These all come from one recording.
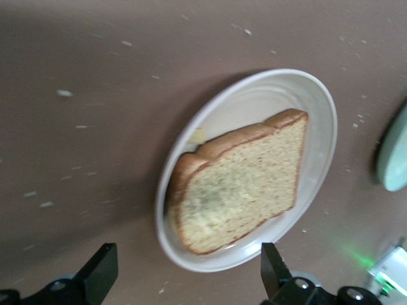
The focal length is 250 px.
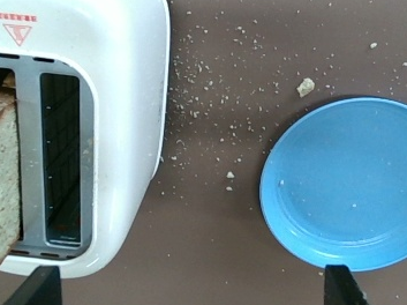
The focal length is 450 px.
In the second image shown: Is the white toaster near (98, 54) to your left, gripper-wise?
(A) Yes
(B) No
A
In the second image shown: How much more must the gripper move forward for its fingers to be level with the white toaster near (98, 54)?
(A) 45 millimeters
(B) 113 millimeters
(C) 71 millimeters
B
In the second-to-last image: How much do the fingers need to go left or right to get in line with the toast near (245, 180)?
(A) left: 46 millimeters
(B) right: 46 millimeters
B
